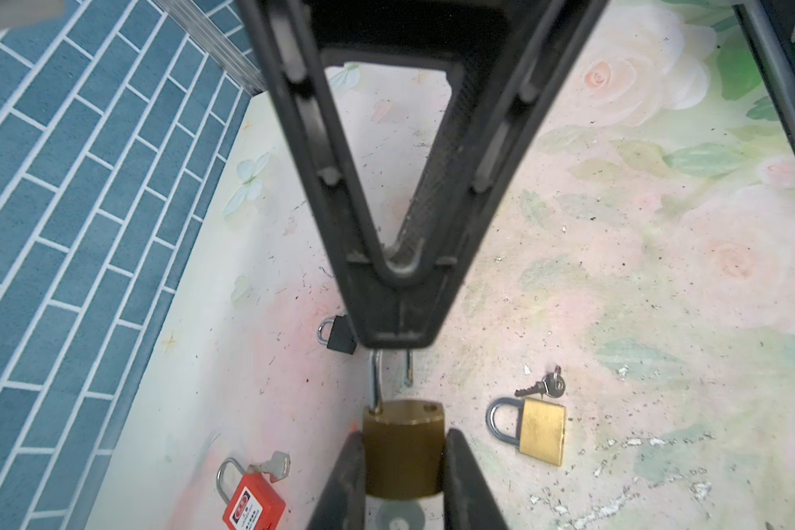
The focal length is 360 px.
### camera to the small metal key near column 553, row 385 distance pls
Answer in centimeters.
26.2

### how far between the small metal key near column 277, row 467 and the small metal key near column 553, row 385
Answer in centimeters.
26.2

